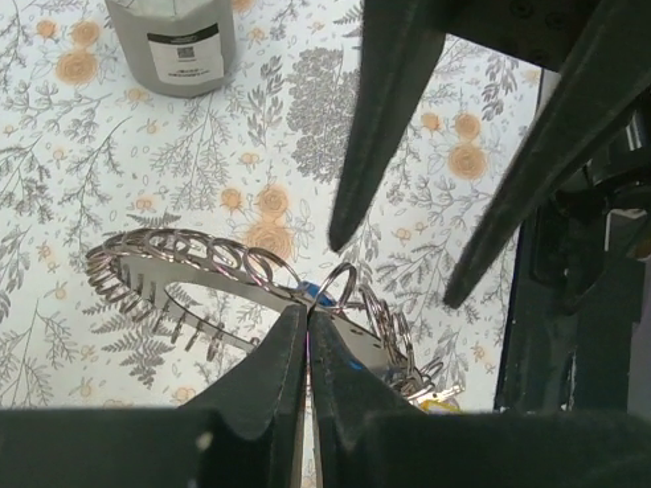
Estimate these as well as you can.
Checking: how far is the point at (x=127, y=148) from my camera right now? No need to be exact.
495mm.
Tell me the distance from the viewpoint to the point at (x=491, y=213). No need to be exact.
117mm.
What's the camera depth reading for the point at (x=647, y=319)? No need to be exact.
512mm.
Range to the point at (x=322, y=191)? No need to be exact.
508mm.
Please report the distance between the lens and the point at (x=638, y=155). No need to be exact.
403mm.
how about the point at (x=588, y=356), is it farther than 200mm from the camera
Yes.
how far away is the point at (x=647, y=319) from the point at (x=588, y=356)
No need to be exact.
79mm.
